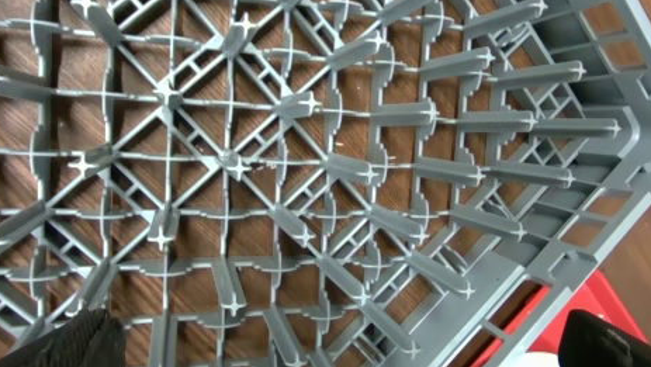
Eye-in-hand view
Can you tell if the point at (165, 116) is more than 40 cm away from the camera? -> nope
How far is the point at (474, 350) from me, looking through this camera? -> about 40.7 cm
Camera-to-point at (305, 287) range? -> about 35.1 cm
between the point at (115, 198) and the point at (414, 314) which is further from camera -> the point at (414, 314)
